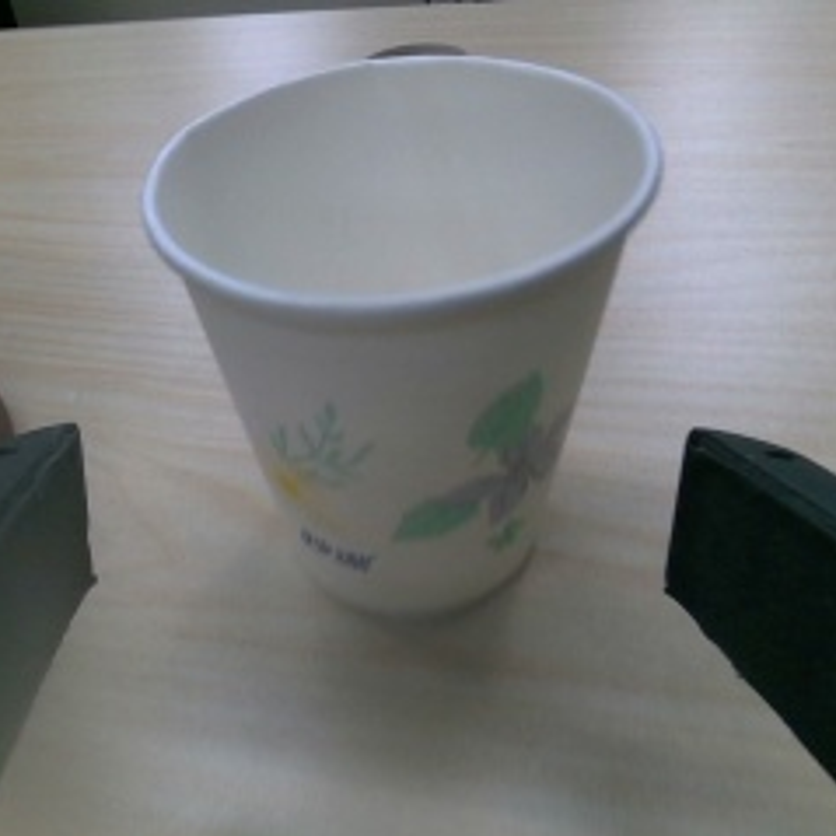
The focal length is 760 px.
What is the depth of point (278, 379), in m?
0.101
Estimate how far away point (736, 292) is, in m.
0.196
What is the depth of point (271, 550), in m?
0.157
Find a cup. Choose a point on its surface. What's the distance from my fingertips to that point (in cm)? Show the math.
Where the fingertips would meet: at (370, 463), depth ≈ 11.2 cm
Cup: at (390, 211), depth ≈ 14.2 cm
Ahead = object depth − fingertip depth = 14.2 − 11.2 = 3.0 cm
Right of the fingertips ≈ 0.6 cm
Down from the fingertips ≈ -4.5 cm
Distance = √(ahead² + right² + down²) = √(3.0² + 0.6² + (-4.5)²) = 5.4 cm
